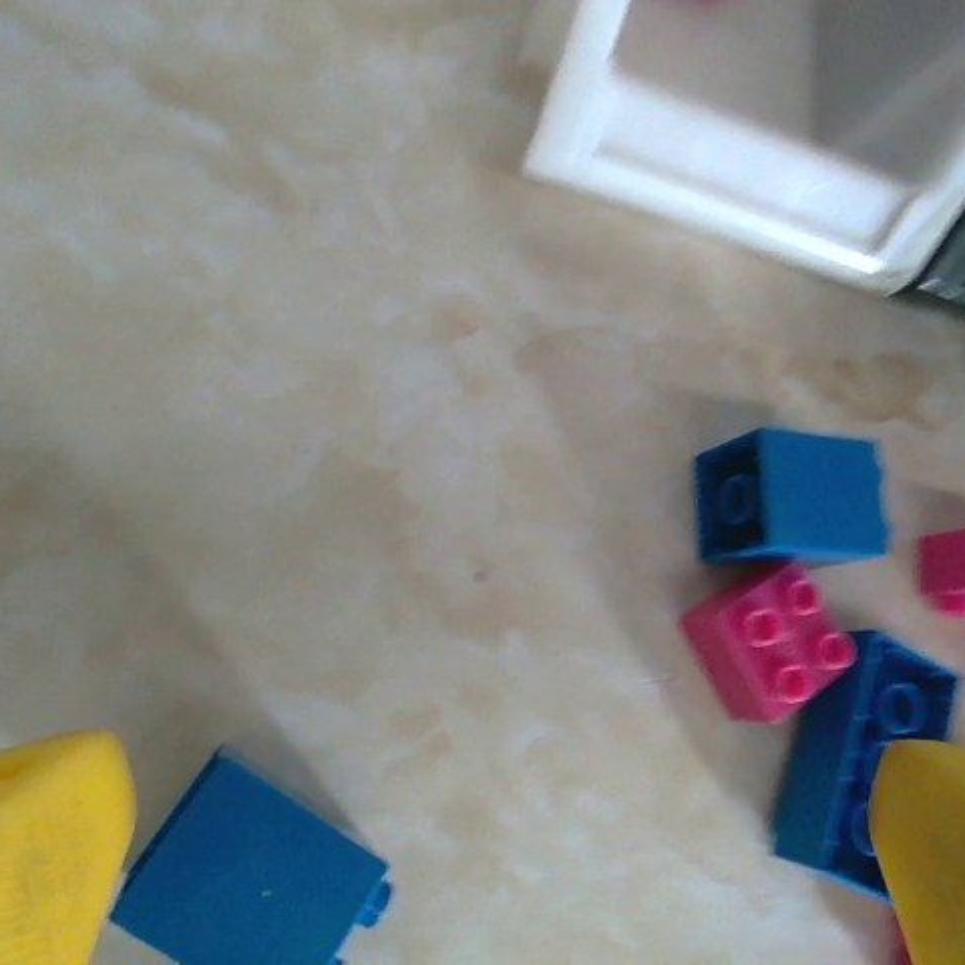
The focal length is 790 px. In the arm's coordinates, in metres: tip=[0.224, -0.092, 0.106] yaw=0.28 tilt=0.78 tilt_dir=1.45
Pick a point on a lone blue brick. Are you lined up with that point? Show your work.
Lone blue brick: at (250, 883)
Where the gripper would land, going straight down: (350, 733)
Error right in the image ≈ -0.023 m
Error up in the image ≈ -0.025 m
Image right, in the arm's axes = (cos(yaw), sin(yaw)) = (cos(0.28), sin(0.28)) = (0.961, 0.276)
Image up, in the arm's axes = (-sin(yaw), cos(yaw)) = (-0.276, 0.961)
Move = error right × image right + error up × image up = -0.023 × (0.961, 0.276) + (-0.025) × (-0.276, 0.961) = (-0.015, -0.030) m
Goal = tip + move = (0.224, -0.092) + (-0.015, -0.030) = (0.209, -0.122) m
Length of the move = √((-0.015)² + (-0.030)²) = 0.034 m
Lined up (within 0.02 m)? 0.034 ≥ 0.02, so no
